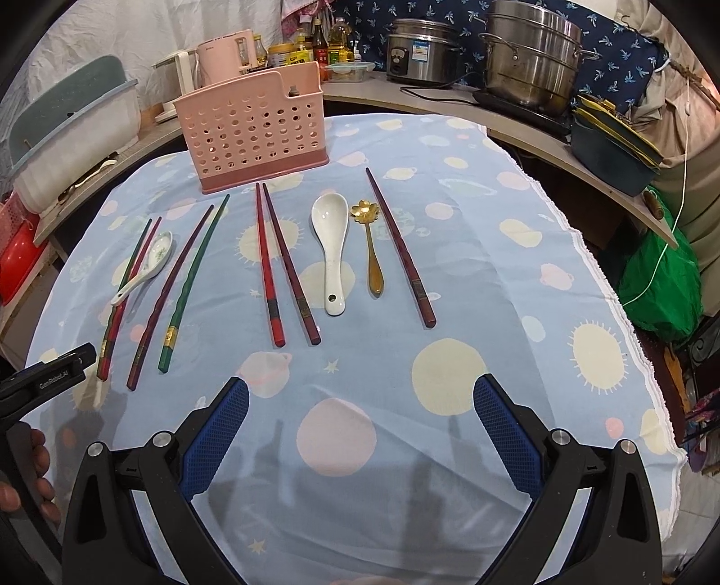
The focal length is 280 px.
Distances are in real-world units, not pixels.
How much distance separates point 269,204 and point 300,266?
0.111 metres

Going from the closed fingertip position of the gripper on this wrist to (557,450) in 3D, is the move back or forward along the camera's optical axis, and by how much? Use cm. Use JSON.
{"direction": "back", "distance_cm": 7.2}

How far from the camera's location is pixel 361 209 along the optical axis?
27.4cm

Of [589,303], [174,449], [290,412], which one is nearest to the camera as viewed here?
[174,449]

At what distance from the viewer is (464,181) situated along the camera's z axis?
1.020 feet

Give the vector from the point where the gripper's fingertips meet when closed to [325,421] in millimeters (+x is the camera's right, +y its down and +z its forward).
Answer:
(-23, 36, 29)

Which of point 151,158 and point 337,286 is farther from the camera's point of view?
point 151,158

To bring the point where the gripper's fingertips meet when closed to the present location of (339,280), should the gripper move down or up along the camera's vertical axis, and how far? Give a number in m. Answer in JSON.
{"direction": "up", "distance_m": 0.054}

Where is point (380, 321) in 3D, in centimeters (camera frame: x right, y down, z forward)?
(1.3, 1.4, 20.1)

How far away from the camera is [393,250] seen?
24.5 centimetres

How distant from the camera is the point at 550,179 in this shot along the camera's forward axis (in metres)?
0.520

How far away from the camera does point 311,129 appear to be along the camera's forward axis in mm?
305

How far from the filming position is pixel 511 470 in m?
0.071

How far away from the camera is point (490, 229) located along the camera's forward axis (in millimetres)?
255

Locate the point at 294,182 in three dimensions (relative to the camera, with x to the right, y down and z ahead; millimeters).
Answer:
(-85, -149, 318)

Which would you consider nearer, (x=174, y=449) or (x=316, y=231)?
(x=174, y=449)

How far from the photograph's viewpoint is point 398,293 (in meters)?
0.216

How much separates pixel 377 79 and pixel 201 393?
109.5 centimetres

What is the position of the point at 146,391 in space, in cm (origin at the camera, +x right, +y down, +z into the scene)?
(-17.3, 7.1, 16.6)

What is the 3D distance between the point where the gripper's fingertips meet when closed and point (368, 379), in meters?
0.048

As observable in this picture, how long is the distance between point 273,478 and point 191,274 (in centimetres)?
19.9

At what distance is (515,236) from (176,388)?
33.1 centimetres

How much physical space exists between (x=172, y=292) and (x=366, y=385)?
204 mm

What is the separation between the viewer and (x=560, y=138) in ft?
1.649

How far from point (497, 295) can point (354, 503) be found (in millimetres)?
181

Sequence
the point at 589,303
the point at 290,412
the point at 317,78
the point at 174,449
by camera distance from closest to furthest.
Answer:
the point at 174,449, the point at 290,412, the point at 589,303, the point at 317,78
